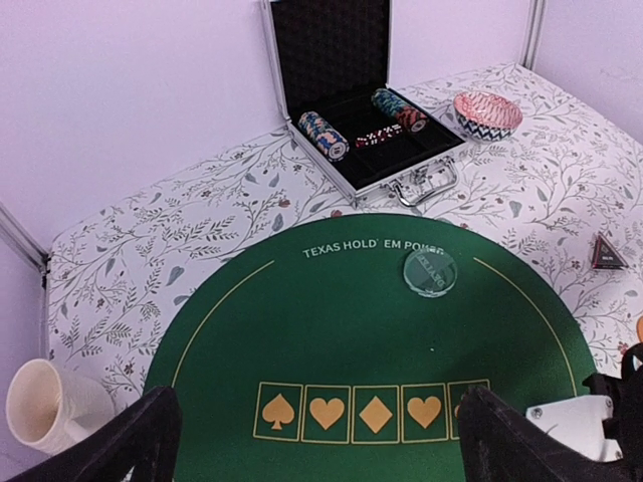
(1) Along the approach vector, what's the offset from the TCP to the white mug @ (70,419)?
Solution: 6.8 centimetres.
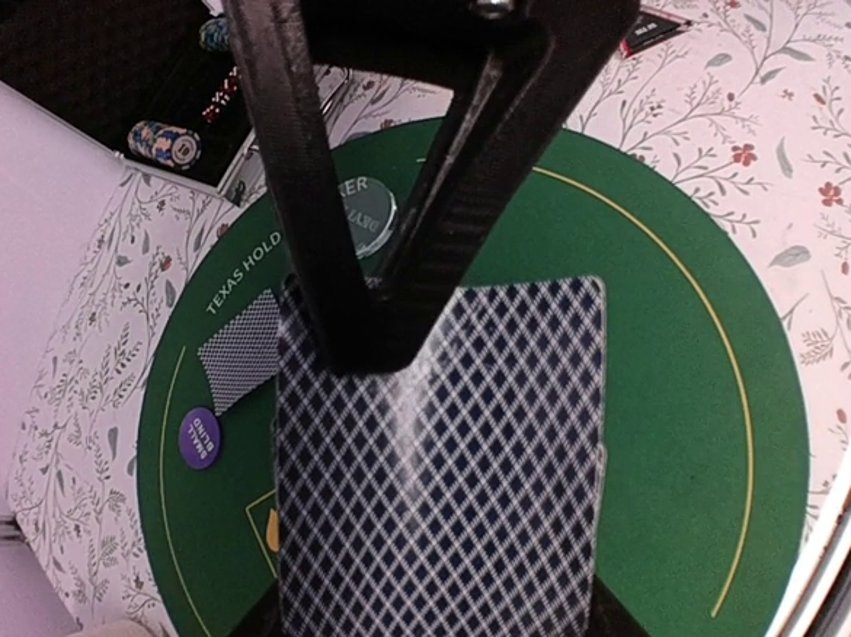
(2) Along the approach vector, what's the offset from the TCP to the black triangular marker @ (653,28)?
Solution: 30.3 centimetres.
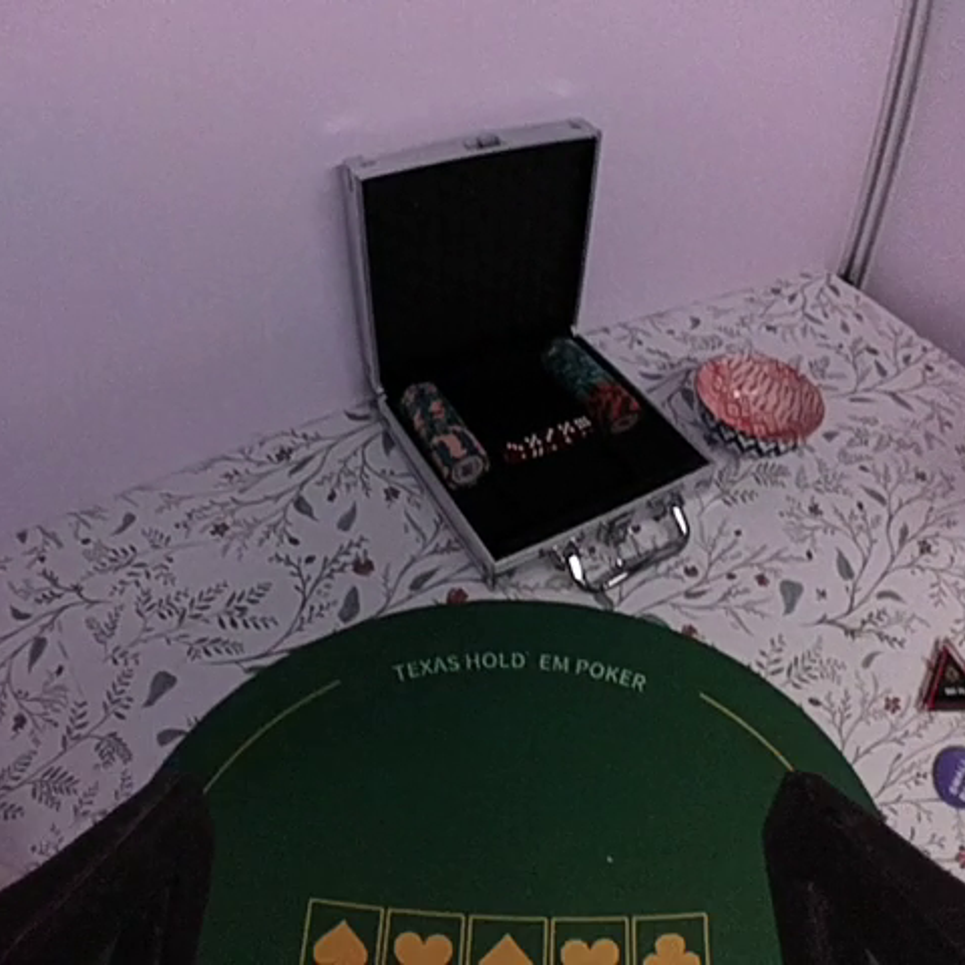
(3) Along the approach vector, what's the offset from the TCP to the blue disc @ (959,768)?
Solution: 17.9 centimetres.
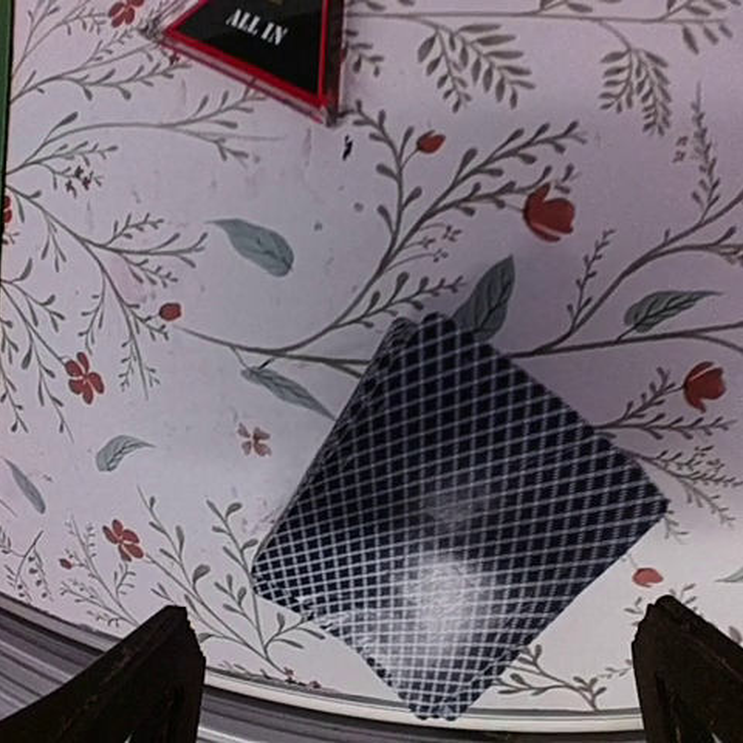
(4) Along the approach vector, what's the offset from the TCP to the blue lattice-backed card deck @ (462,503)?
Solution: 2.2 centimetres.
